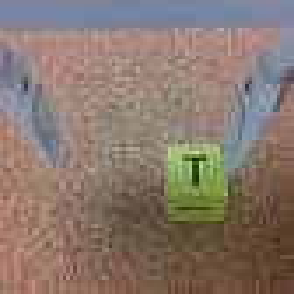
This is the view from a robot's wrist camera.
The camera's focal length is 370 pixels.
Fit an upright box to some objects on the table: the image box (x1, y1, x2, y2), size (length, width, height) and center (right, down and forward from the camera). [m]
- yellow letter cube: [164, 144, 228, 220]; [0.035, 0.034, 0.034]; [0.028, 0.022, 0.222] m

